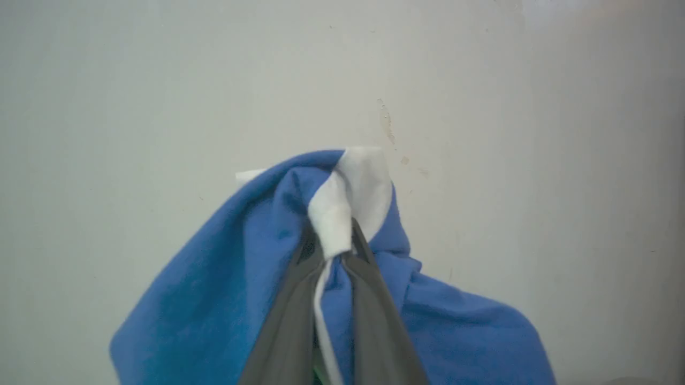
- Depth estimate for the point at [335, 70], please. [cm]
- It's about 47.6 centimeters away.
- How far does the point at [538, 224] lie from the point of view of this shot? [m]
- Roughly 0.569 meters from the viewpoint.
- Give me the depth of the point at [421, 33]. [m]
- Close to 0.508 meters.
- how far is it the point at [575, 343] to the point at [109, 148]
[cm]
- About 104.1 centimeters apart.
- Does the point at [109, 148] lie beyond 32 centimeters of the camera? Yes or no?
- yes
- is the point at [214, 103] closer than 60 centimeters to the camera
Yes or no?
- yes
